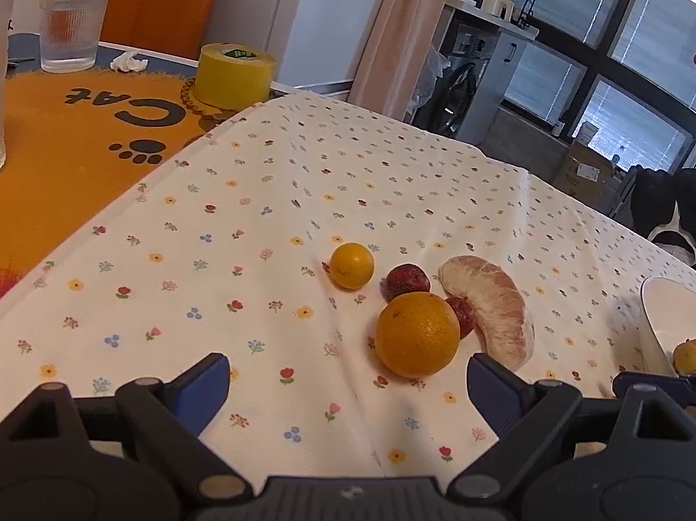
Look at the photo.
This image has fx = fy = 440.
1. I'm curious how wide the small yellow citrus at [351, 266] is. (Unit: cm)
2.7
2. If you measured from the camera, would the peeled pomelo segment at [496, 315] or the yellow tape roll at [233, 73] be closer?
peeled pomelo segment
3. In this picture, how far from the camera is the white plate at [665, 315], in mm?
313
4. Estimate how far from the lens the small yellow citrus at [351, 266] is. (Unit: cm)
23.8
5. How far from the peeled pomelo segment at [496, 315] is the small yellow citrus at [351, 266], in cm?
9.1
